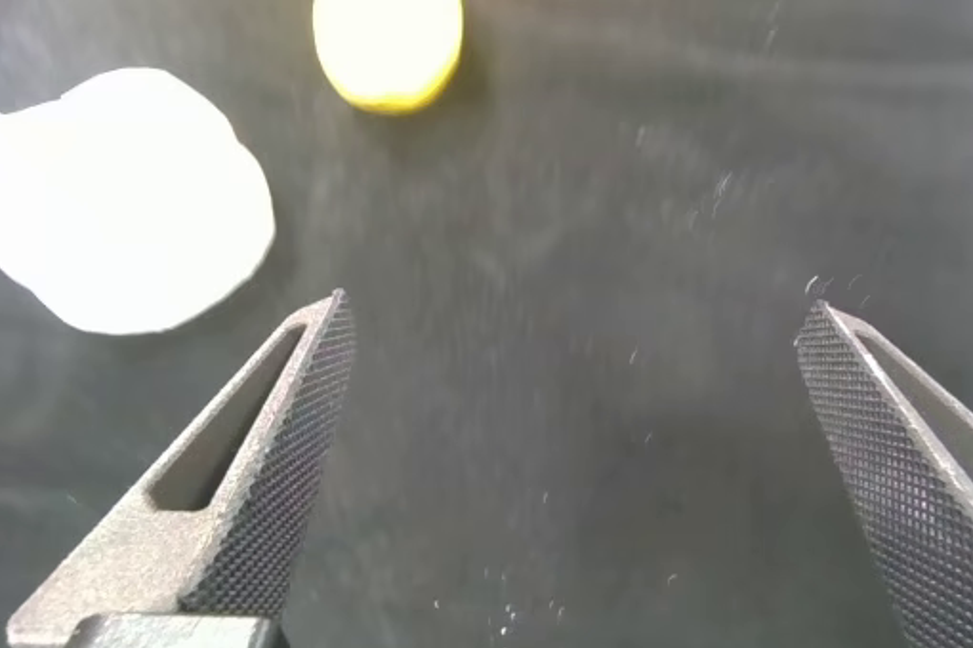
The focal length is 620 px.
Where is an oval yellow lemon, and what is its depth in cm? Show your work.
Pixel: (388, 40)
Endpoints: (319, 57), (458, 57)
Size in the image = 458 - 319 = 139 px
Actual size ≈ 6.2 cm
Distance = focal length · actual size / size in the image = 620 · 6.2 / 139 = 27.7 cm
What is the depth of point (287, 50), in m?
0.316
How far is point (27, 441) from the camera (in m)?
0.235
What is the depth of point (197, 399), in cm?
24.4
